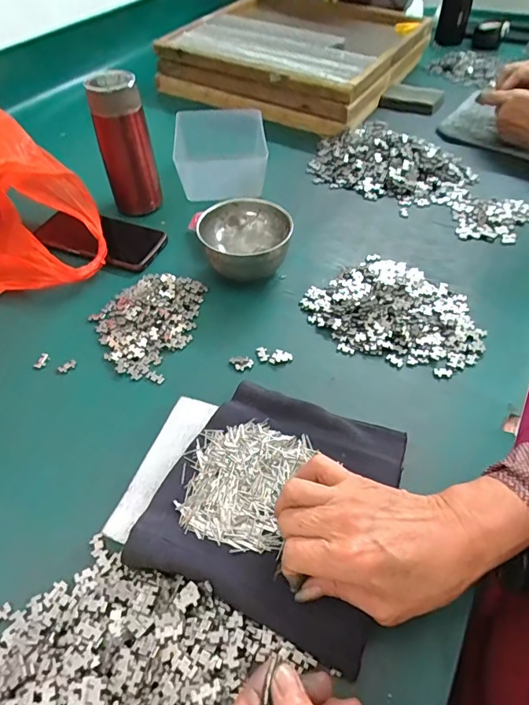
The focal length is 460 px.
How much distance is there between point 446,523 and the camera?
0.29 m

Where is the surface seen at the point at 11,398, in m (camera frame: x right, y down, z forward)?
(-0.247, 0.045, 0.452)

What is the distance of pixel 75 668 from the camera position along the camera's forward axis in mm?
294

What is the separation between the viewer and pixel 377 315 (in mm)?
492

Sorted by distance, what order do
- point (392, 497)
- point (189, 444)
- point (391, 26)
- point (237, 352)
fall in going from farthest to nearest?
point (391, 26) > point (237, 352) > point (189, 444) > point (392, 497)

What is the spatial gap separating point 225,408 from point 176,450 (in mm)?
58

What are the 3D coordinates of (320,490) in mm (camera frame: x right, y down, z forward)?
(39, 96, 315)

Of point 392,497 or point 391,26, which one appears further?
point 391,26

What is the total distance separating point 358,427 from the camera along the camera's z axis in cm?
41.1

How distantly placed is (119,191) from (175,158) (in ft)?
0.38

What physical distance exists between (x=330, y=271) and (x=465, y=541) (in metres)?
0.35

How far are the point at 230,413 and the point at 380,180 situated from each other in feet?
1.42

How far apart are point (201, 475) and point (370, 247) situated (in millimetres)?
363

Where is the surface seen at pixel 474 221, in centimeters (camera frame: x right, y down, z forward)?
(27.8, -17.4, 60.8)

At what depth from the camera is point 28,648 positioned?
30.6 centimetres

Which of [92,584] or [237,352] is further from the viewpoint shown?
[237,352]

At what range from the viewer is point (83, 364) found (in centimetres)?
47.2

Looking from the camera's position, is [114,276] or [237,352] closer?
[237,352]

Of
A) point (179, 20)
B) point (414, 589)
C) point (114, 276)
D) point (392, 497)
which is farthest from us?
point (179, 20)

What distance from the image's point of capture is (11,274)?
1.762ft

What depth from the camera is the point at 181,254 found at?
22.99 inches

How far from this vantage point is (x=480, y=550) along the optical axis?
27.8 cm

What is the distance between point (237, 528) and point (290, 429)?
3.84 inches
